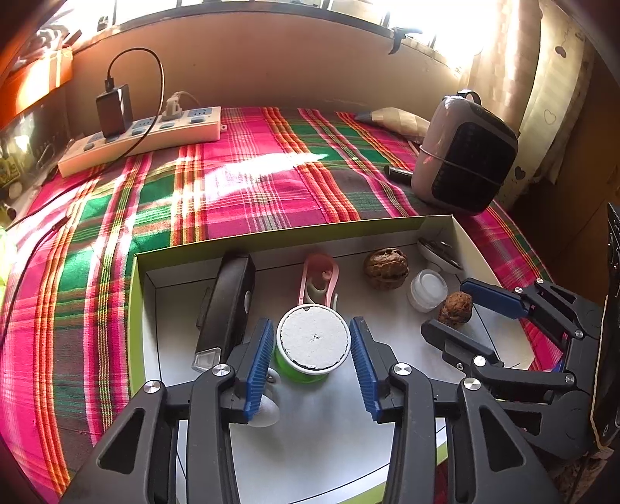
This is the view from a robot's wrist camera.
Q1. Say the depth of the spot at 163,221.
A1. 16 cm or so.

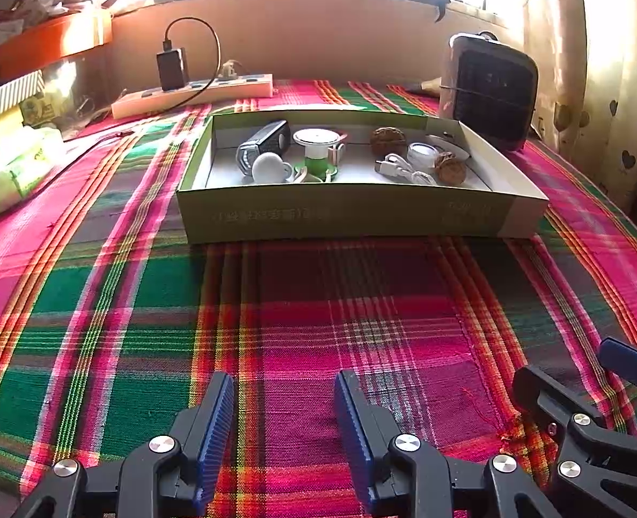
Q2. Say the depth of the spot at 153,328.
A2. 14 cm or so.

